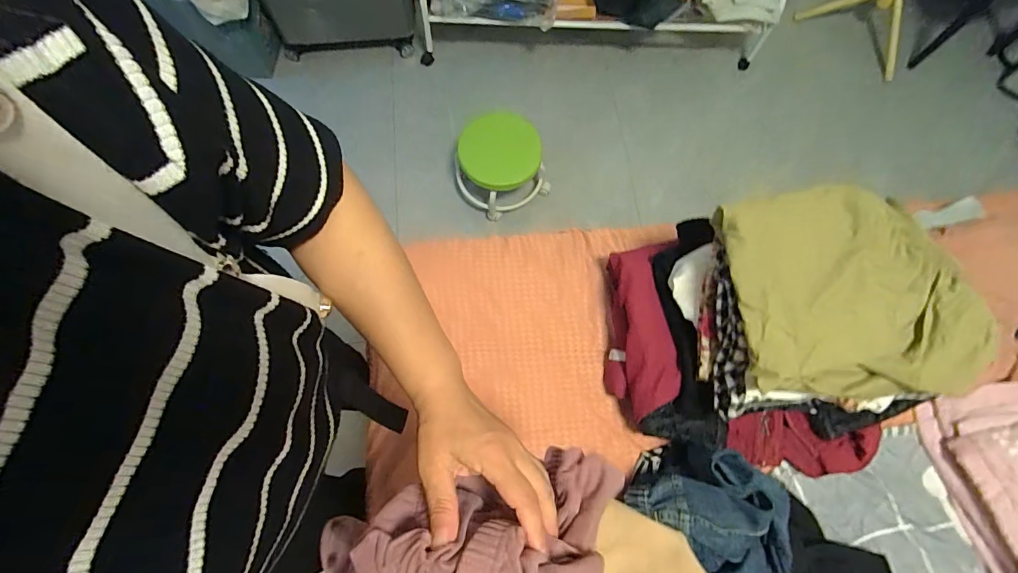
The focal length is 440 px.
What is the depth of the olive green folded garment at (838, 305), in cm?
58.3
